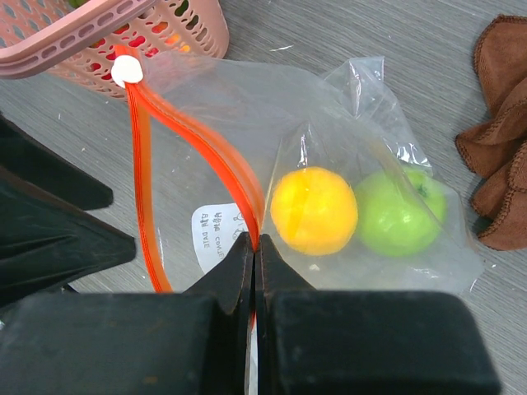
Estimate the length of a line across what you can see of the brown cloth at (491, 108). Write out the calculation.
True size: about 21.3 cm
Edges: (491, 23), (491, 247)
Size in pixels = 247 - 23 = 224 px
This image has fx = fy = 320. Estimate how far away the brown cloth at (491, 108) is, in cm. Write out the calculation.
Distance = focal length * true size / size in pixels = 320 * 21.3 / 224 = 30.4 cm
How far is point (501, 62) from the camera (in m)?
0.31
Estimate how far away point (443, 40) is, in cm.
32.3
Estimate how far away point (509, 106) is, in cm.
26.1
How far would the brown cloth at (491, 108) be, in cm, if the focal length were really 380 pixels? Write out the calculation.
Distance = focal length * true size / size in pixels = 380 * 21.3 / 224 = 36.1 cm
